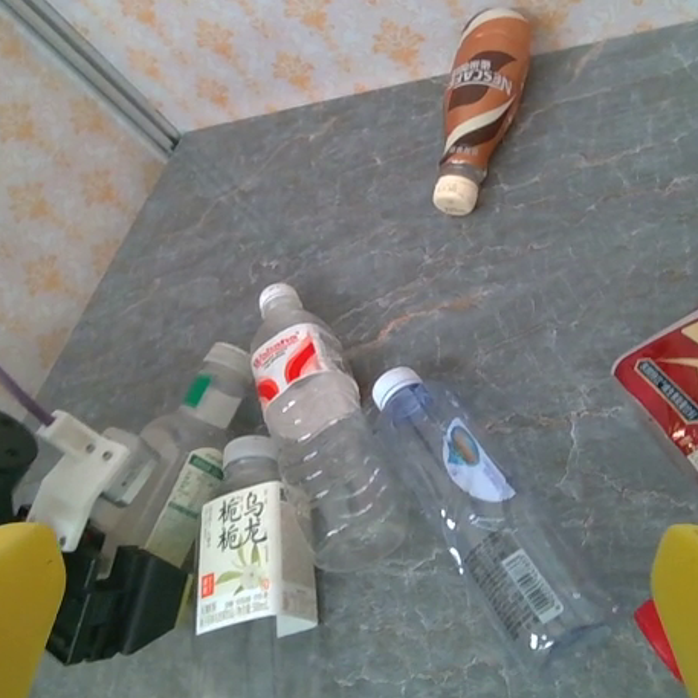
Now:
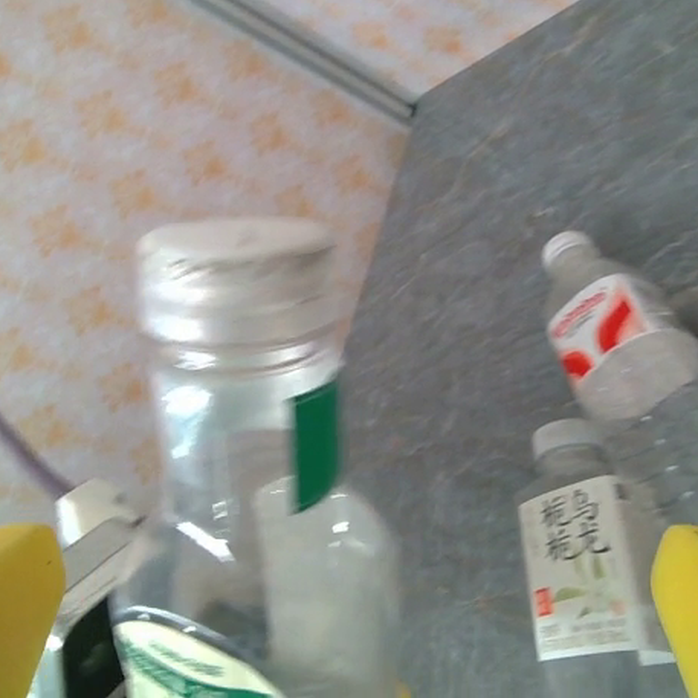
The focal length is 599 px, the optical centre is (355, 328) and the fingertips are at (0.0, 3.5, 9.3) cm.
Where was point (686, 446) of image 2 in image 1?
[330, 458]
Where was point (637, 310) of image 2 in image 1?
[318, 353]
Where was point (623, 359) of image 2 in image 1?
[301, 389]
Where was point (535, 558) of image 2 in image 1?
[207, 549]
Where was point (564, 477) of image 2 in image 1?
[243, 482]
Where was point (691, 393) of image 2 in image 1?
[343, 420]
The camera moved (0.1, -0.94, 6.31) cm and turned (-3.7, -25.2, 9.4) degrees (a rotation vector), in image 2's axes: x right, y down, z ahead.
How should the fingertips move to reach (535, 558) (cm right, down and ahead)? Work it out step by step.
Same point in image 1: (207, 549)
Lens distortion: small
With the camera's turn undone = (207, 549) rotated by (3.7, 25.2, -9.4) degrees = (509, 505)
Parallax in y = 505 - 558 = -53 px
Pixels from centre = 505 - 328 = 177 px
Depth = (focal length * move down - pixels from centre * move ahead) / parallax = (599 * (-0.94) - 177 * 6.31) / (-53) = (-563.06 - 1116.87) / (-53) = -1679.93 / (-53) = 31.7 cm
Right of the camera = (x - centre x) * depth / focal length = (535 - 355) * 31.7 / 599 = 9.5 cm
Down from the camera = (y - centre y) * depth / focal length = (558 - 328) * 31.7 / 599 = 12.2 cm
Offset = (right, down, depth) - fingertips = (9.5, 12.2, 31.7) - (0.0, 3.5, 9.3) = (9.5, 8.7, 22.4) cm
Between the fingers? no
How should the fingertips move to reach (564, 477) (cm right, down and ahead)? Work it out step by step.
Same point in image 1: (243, 482)
Lens distortion: small
With the camera's turn undone = (243, 482) rotated by (3.7, 25.2, -9.4) degrees = (534, 438)
Parallax in y = 438 - 477 = -39 px
Pixels from centre = 438 - 328 = 110 px
Depth = (focal length * move down - pixels from centre * move ahead) / parallax = (599 * (-0.94) - 110 * 6.31) / (-39) = (-563.06 - 694.1) / (-39) = -1257.16 / (-39) = 32.2 cm
Right of the camera = (x - centre x) * depth / focal length = (564 - 355) * 32.2 / 599 = 11.2 cm
Down from the camera = (y - centre y) * depth / focal length = (477 - 328) * 32.2 / 599 = 8.0 cm
Offset = (right, down, depth) - fingertips = (11.2, 8.0, 32.2) - (0.0, 3.5, 9.3) = (11.2, 4.5, 22.9) cm
Between the fingers? no
